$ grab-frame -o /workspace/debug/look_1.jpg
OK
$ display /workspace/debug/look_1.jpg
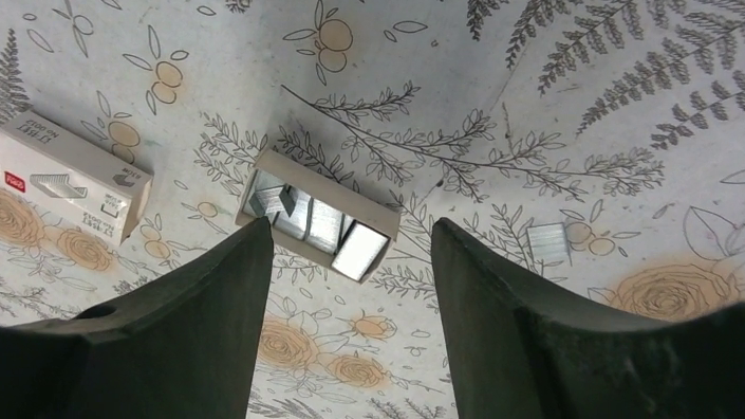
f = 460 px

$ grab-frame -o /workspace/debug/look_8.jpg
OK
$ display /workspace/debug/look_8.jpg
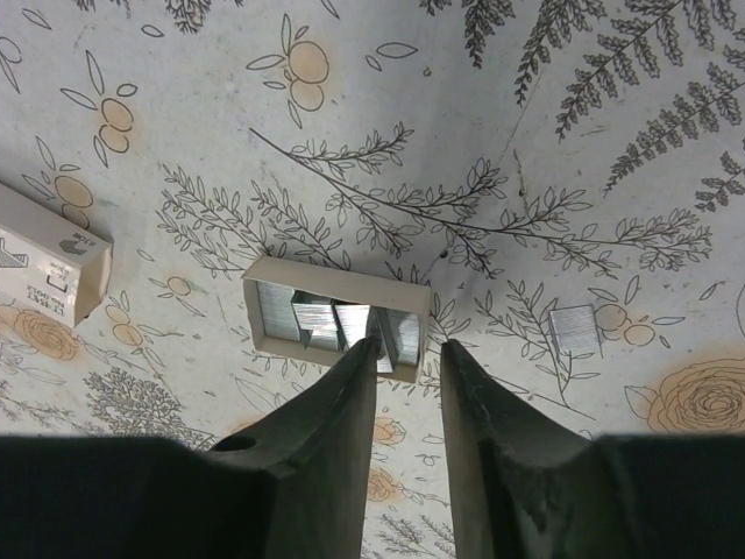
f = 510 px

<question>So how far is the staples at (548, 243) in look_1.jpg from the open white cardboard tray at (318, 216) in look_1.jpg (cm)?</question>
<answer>Somewhere around 8.3 cm.</answer>
